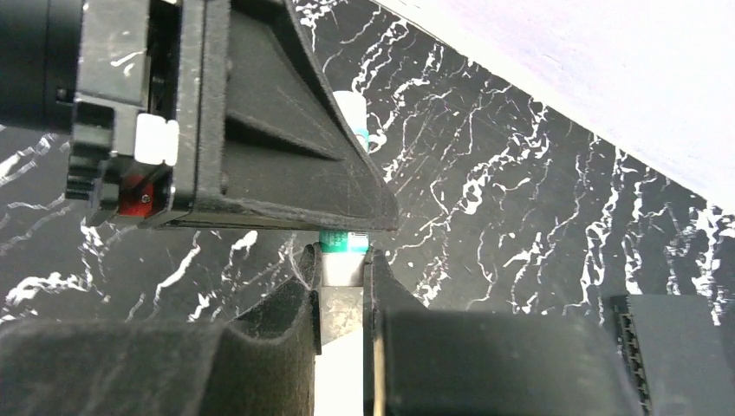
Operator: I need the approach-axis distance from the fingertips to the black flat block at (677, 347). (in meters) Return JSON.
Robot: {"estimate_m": 0.054}
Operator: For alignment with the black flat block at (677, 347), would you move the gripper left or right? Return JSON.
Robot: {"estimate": "right"}
